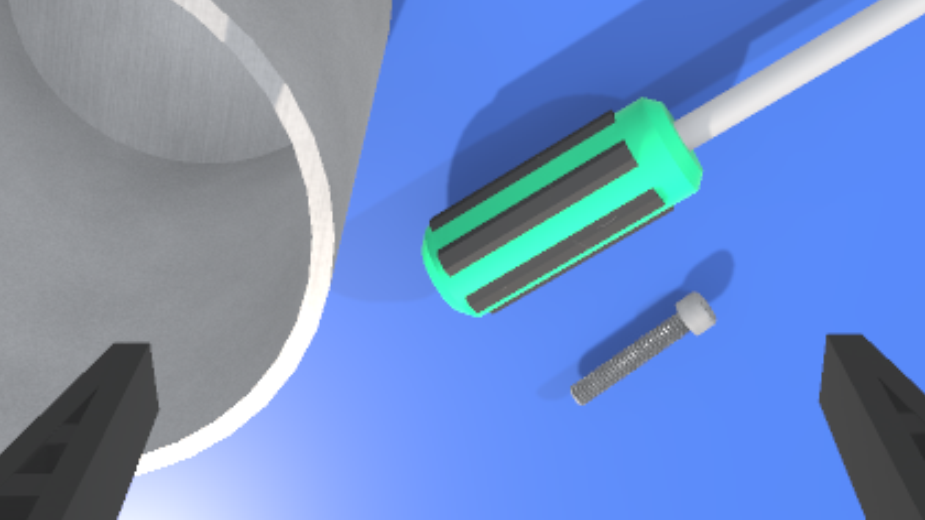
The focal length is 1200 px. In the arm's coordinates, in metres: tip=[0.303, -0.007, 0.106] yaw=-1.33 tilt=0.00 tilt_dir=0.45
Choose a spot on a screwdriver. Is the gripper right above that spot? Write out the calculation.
Screwdriver: at (641, 159)
Where the gripper would land: (487, 39)
Gap right in the image ~ 0.032 m
Gap up in the image ~ -0.019 m
Image right, in the arm's axes = (cos(yaw), sin(yaw)) = (cos(-1.33), sin(-1.33)) = (0.238, -0.971)
Image up, in the arm's axes = (-sin(yaw), cos(yaw)) = (0.971, 0.238)
Move = gap right * image right + gap up * image up = 0.032 * (0.238, -0.971) + (-0.019) * (0.971, 0.238) = (-0.011, -0.036) m
Goal = tip + move = (0.303, -0.007) + (-0.011, -0.036) = (0.292, -0.043) m
Distance to move = sqrt((-0.011)**2 + (-0.036)**2) = 0.038 m
Lined up (within 0.02 m)? 0.038 >= 0.02, so no
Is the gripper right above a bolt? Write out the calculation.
Bolt: at (646, 347)
Where the gripper would land: (487, 39)
Gap right in the image ~ 0.038 m
Gap up in the image ~ -0.077 m
Image right, in the arm's axes = (cos(yaw), sin(yaw)) = (cos(-1.33), sin(-1.33)) = (0.238, -0.971)
Image up, in the arm's axes = (-sin(yaw), cos(yaw)) = (0.971, 0.238)
Move = gap right * image right + gap up * image up = 0.038 * (0.238, -0.971) + (-0.077) * (0.971, 0.238) = (-0.066, -0.055) m
Goal = tip + move = (0.303, -0.007) + (-0.066, -0.055) = (0.237, -0.062) m
Distance to move = sqrt((-0.066)**2 + (-0.055)**2) = 0.086 m
Lined up (within 0.02 m)? 0.086 >= 0.02, so no
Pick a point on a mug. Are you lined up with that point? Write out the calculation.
Mug: at (84, 115)
Where the gripper would land: (487, 39)
Gap right in the image ~ -0.091 m
Gap up in the image ~ -0.016 m
Image right, in the arm's axes = (cos(yaw), sin(yaw)) = (cos(-1.33), sin(-1.33)) = (0.238, -0.971)
Image up, in the arm's axes = (-sin(yaw), cos(yaw)) = (0.971, 0.238)
Move = gap right * image right + gap up * image up = -0.091 * (0.238, -0.971) + (-0.016) * (0.971, 0.238) = (-0.037, 0.085) m
Goal = tip + move = (0.303, -0.007) + (-0.037, 0.085) = (0.266, 0.078) m
Distance to move = sqrt((-0.037)**2 + 0.085**2) = 0.093 m
Lined up (within 0.02 m)? 0.093 >= 0.02, so no
